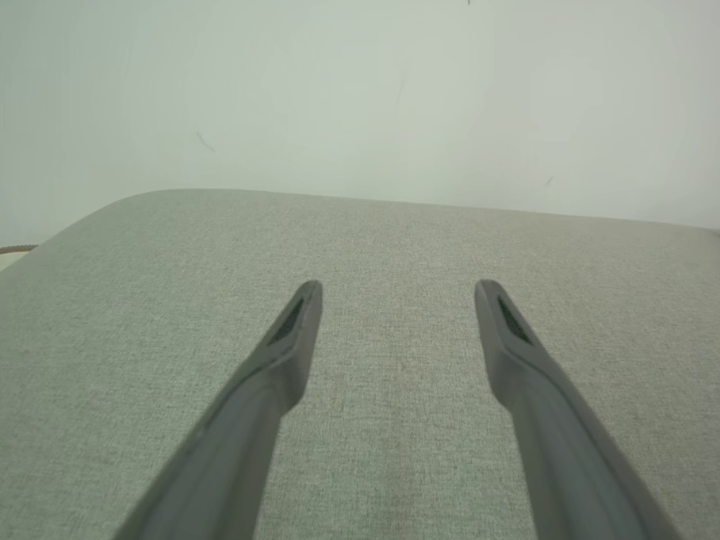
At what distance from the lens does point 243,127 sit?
573mm

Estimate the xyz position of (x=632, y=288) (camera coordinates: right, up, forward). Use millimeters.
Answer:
(227, -16, 306)

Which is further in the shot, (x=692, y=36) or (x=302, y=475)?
(x=692, y=36)

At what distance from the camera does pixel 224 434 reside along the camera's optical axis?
67mm

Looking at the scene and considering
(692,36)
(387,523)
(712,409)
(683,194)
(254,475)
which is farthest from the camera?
(683,194)

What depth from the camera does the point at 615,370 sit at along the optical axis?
0.761 feet

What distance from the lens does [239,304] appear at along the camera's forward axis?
27.5cm

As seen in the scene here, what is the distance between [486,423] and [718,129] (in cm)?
65.4

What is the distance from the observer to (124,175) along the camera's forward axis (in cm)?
62.0

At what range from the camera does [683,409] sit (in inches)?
8.28

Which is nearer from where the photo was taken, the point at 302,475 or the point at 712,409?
the point at 302,475

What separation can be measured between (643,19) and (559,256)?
401mm

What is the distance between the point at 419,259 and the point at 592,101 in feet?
1.382

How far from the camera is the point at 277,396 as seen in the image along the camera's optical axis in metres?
0.082

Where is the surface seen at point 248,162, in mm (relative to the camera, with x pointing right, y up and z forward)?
(-171, 164, 599)

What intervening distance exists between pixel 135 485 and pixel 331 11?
0.538m

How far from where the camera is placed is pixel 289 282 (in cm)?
29.5

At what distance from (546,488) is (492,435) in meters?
0.149

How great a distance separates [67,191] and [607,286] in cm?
76.4

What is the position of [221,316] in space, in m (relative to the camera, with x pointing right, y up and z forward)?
(-0.092, -0.031, 0.266)

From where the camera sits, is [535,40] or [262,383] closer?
[262,383]

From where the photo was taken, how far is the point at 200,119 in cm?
57.1

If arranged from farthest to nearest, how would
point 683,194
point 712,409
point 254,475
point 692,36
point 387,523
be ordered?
1. point 683,194
2. point 692,36
3. point 712,409
4. point 387,523
5. point 254,475
